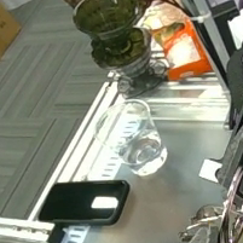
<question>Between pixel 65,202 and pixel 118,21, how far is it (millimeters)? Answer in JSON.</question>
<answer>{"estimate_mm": 302}</answer>
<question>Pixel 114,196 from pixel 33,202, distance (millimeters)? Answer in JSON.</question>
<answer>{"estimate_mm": 1413}</answer>
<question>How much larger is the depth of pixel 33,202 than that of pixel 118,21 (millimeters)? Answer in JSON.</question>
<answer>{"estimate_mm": 1274}</answer>
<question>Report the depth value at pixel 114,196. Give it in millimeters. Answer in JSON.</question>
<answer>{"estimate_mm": 800}</answer>
